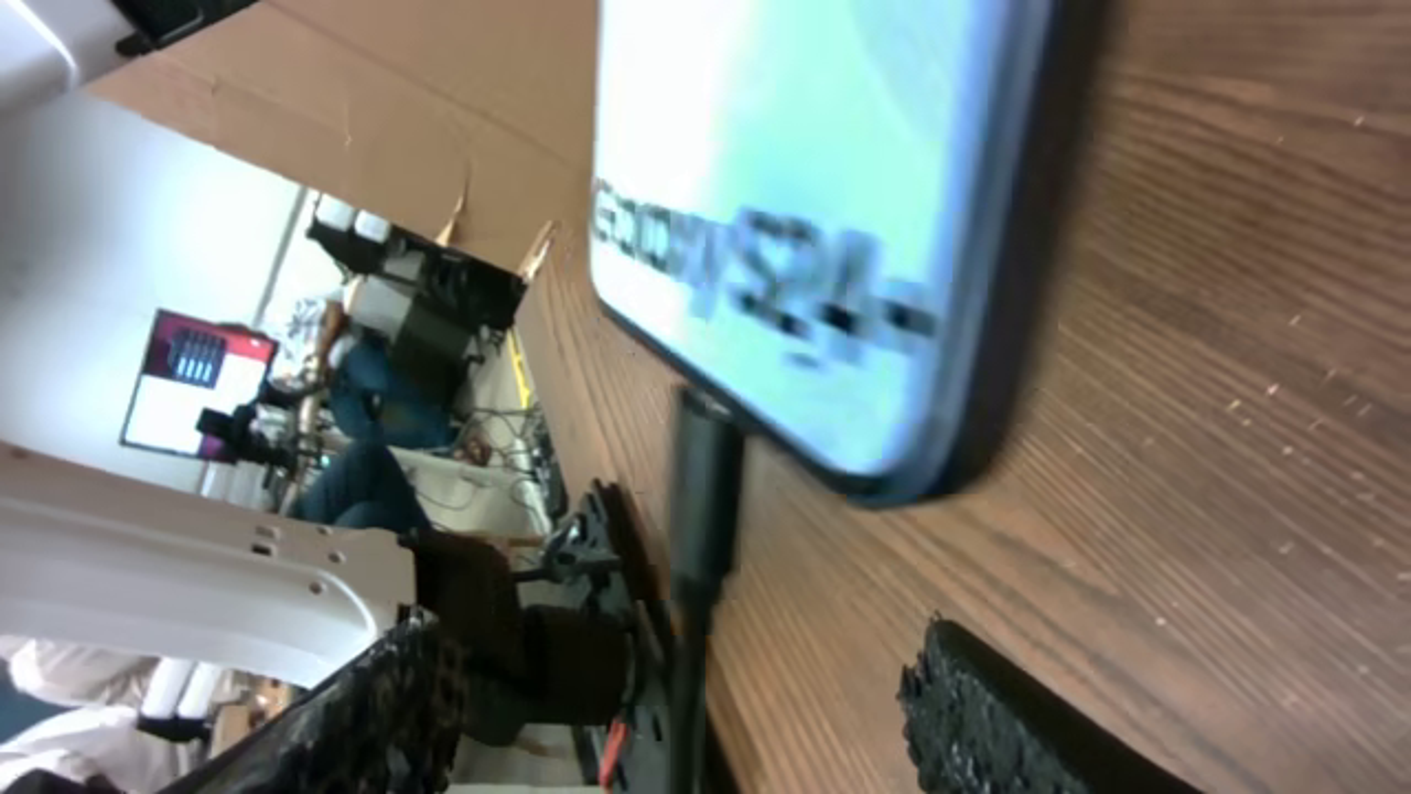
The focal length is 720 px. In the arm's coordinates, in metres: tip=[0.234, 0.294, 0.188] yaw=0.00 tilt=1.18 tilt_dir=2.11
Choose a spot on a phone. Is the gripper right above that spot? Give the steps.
Phone: pixel (841, 133)
Where the gripper would land: (1235, 721)
Gap right in the image ≈ 0.058 m, ignoring height (the point only appears left of the landing spot because of the viewpoint)
Gap up in the image ≈ 0.023 m
Image right, in the arm's axes = (cos(yaw), sin(yaw)) = (cos(0.00), sin(0.00)) = (1.000, 0.000)
Image up, in the arm's axes = (-sin(yaw), cos(yaw)) = (0.000, 1.000)
Move = gap right × image right + gap up × image up = 0.058 × (1.000, 0.000) + 0.023 × (0.000, 1.000) = (0.058, 0.023) m
New position = tip + move = (0.234, 0.294) + (0.058, 0.023) = (0.292, 0.317) m
Length of the move = √(0.058² + 0.023²) = 0.062 m
Lined up (within 0.02 m)? 0.062 ≥ 0.02, so no
